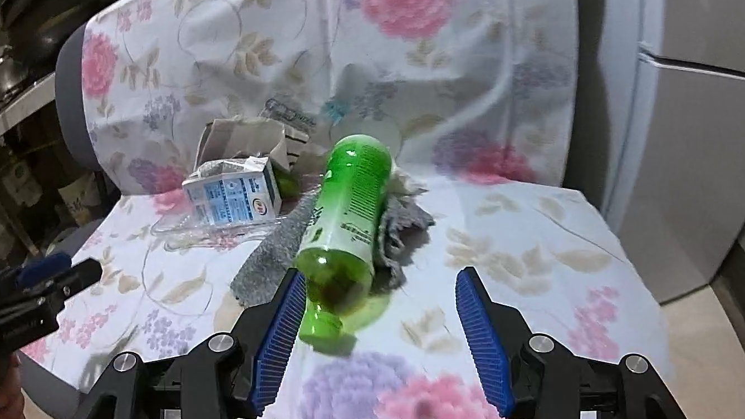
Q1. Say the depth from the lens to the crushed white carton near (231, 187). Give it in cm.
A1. 36.3 centimeters

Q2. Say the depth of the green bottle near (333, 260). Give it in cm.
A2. 25.7 centimeters

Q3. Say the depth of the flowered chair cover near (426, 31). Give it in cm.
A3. 36.6 centimeters

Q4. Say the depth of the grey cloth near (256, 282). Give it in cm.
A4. 30.0 centimeters

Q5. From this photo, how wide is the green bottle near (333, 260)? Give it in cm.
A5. 5.8 centimeters

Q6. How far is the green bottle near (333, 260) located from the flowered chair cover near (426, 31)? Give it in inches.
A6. 10.9 inches

